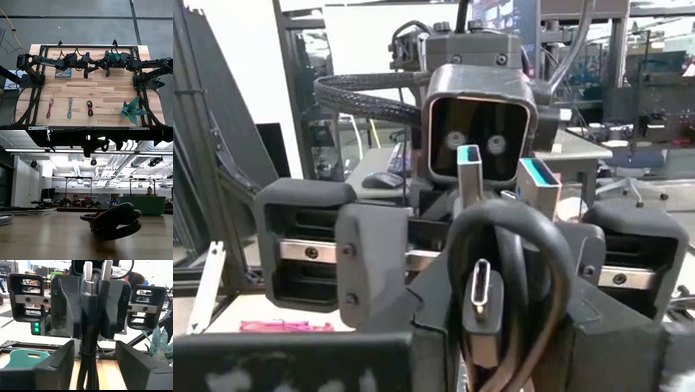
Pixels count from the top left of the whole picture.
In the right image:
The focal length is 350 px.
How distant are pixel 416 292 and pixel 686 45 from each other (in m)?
4.139

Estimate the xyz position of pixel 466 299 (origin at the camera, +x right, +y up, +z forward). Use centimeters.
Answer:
(0.7, -2.2, 7.6)

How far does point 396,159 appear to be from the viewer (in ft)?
3.872

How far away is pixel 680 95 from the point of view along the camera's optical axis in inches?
73.50

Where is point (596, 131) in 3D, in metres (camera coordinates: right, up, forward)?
(1.051, 0.418, 2.219)

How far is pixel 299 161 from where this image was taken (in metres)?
3.586

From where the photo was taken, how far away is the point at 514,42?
225 millimetres

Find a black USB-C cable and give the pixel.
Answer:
(508, 261)

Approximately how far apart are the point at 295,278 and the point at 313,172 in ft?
12.238

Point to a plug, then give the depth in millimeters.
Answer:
(483, 288), 76 millimeters

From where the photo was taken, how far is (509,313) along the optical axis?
0.253 feet

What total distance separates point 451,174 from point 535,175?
0.274ft

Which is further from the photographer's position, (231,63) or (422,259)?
(231,63)

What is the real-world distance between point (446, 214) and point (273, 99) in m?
3.595

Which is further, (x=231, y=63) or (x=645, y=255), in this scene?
(x=231, y=63)

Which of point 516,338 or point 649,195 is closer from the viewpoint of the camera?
point 516,338

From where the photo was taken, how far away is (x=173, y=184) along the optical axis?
8.333ft

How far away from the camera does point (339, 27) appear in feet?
9.047

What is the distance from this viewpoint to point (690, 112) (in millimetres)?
1883
